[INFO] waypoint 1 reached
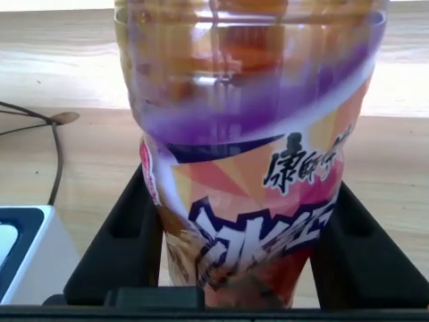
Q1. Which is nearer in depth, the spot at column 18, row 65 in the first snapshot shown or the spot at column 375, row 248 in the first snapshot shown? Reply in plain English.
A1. The spot at column 375, row 248 in the first snapshot shown, I think.

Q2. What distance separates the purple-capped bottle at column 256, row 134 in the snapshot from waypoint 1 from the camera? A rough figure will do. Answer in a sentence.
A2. The camera is 6 centimeters from the purple-capped bottle at column 256, row 134 in the snapshot from waypoint 1.

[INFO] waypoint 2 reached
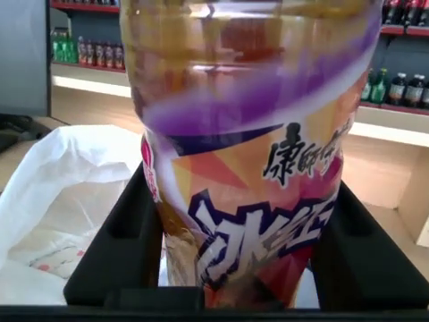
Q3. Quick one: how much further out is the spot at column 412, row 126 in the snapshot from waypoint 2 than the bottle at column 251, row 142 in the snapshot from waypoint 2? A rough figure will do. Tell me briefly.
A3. Approximately 37 centimeters.

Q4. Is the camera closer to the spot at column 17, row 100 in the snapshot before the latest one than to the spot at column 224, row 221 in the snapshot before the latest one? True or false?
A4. False.

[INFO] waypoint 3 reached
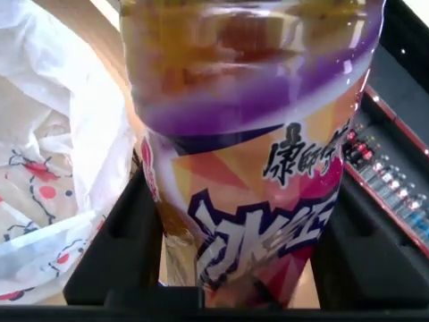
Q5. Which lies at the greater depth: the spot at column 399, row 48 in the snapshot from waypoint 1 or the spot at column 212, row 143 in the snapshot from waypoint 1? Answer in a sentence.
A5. The spot at column 399, row 48 in the snapshot from waypoint 1 lies farther out.

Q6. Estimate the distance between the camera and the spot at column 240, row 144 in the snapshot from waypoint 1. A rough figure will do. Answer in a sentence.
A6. It's about 6 centimeters away.

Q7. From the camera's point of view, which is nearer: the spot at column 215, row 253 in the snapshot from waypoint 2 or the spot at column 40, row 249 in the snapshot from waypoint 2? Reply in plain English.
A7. Looks like the spot at column 215, row 253 in the snapshot from waypoint 2.

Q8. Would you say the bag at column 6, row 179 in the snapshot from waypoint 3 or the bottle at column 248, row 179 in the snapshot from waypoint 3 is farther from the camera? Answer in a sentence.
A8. The bag lies farther out.

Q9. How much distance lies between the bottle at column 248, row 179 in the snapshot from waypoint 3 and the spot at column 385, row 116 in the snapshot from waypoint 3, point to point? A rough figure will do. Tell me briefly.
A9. roughly 205 centimeters

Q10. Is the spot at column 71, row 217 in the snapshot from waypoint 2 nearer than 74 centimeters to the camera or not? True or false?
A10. True.

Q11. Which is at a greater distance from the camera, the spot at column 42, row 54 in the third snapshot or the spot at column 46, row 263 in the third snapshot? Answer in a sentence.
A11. The spot at column 42, row 54 in the third snapshot is the farther one.

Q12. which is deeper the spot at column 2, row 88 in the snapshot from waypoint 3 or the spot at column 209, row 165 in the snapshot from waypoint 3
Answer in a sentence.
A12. The spot at column 2, row 88 in the snapshot from waypoint 3 is further.

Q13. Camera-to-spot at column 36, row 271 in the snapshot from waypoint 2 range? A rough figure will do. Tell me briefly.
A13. 35 centimeters.

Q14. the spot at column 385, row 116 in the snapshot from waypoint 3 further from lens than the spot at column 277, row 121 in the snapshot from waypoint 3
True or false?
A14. True.

